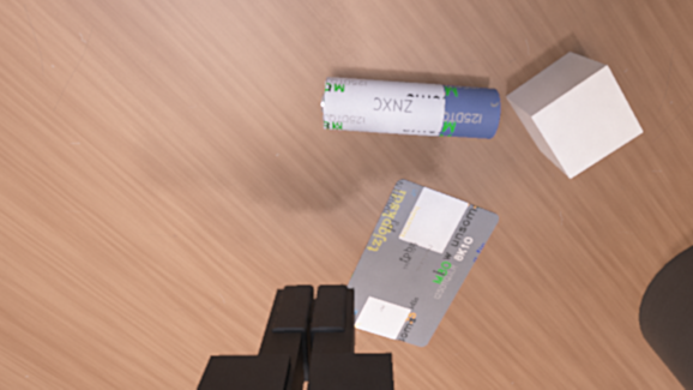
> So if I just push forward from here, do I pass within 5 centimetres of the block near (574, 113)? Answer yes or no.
No.
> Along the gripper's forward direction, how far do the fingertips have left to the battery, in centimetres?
4.6 centimetres.
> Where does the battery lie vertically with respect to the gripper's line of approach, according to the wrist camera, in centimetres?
Up: 5.9 centimetres.
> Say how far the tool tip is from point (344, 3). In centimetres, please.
11.8 centimetres.
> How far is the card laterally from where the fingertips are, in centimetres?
Right: 4.2 centimetres.
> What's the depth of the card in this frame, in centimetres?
24.1 centimetres.
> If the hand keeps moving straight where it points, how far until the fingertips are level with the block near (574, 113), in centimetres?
3.8 centimetres.
